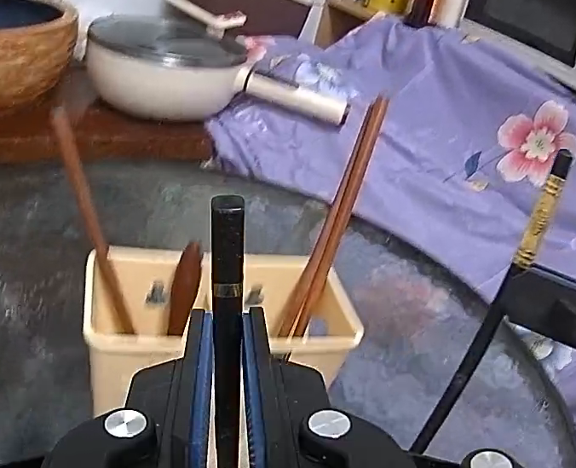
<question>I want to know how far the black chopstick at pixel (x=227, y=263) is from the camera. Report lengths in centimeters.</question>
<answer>about 11.1 centimeters</answer>
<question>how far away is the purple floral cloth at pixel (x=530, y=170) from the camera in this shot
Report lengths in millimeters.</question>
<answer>about 848 millimeters</answer>
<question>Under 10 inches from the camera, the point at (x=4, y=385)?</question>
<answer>no</answer>
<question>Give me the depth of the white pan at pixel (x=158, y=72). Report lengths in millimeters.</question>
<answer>about 745 millimeters</answer>
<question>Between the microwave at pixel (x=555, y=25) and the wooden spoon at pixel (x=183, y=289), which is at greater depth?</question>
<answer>the microwave</answer>
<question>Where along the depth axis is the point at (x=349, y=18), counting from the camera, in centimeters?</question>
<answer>about 128.0 centimeters</answer>
